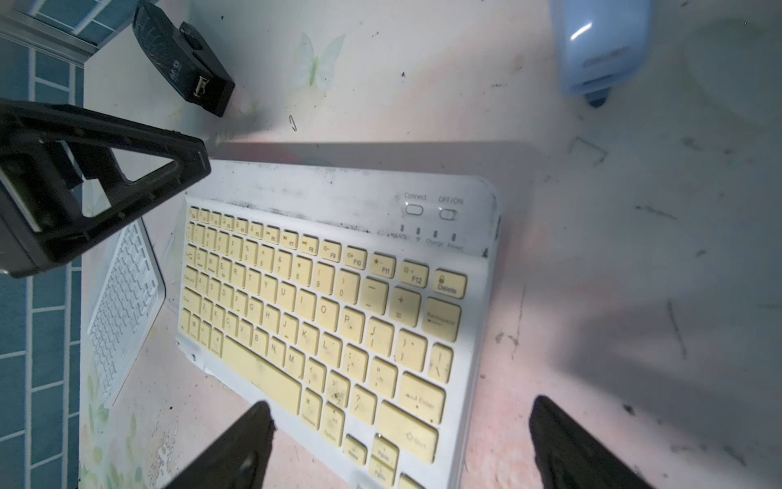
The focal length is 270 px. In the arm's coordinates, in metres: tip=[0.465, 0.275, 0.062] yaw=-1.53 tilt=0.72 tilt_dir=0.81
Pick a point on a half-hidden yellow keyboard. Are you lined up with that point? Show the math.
Half-hidden yellow keyboard: at (332, 320)
Spot straight below the gripper: (430, 380)
Gap right in the image ≈ -0.056 m
Gap up in the image ≈ 0.018 m
Image right, in the arm's axes = (cos(yaw), sin(yaw)) = (cos(-1.53), sin(-1.53)) = (0.041, -0.999)
Image up, in the arm's axes = (-sin(yaw), cos(yaw)) = (0.999, 0.041)
Move = gap right × image right + gap up × image up = -0.056 × (0.041, -0.999) + 0.018 × (0.999, 0.041) = (0.016, 0.057) m
New position = tip + move = (0.465, 0.275) + (0.016, 0.057) = (0.481, 0.332) m
Distance to move = √(0.016² + 0.057²) = 0.059 m
Lined up (within 0.02 m)? 0.059 ≥ 0.02, so no
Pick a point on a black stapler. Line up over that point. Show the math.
Black stapler: at (177, 51)
Spot straight below the gripper: (430, 380)
Gap right in the image ≈ -0.194 m
Gap up in the image ≈ 0.193 m
Image right, in the arm's axes = (cos(yaw), sin(yaw)) = (cos(-1.53), sin(-1.53)) = (0.041, -0.999)
Image up, in the arm's axes = (-sin(yaw), cos(yaw)) = (0.999, 0.041)
Move = gap right × image right + gap up × image up = -0.194 × (0.041, -0.999) + 0.193 × (0.999, 0.041) = (0.185, 0.202) m
New position = tip + move = (0.465, 0.275) + (0.185, 0.202) = (0.650, 0.477) m
Distance to move = √(0.185² + 0.202²) = 0.274 m
Lined up already (within 0.02 m)? 0.274 ≥ 0.02, so no
